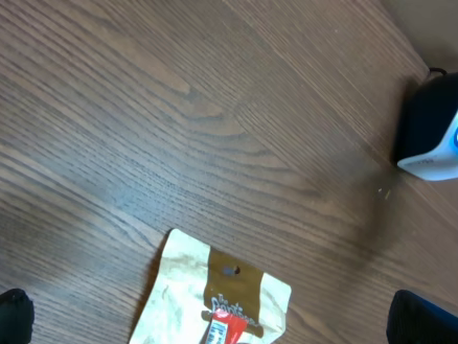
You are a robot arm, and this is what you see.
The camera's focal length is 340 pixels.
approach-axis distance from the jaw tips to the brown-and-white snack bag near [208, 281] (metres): 0.156
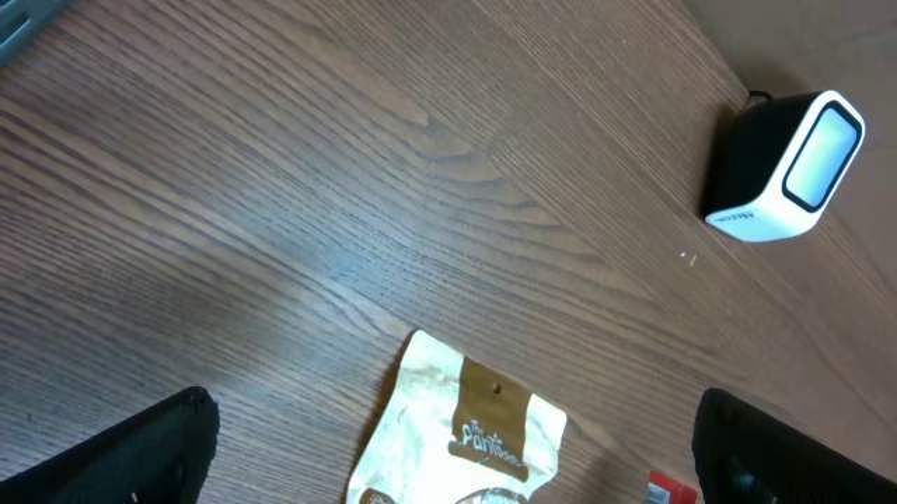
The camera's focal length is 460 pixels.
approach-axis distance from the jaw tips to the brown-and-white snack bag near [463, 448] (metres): 0.141
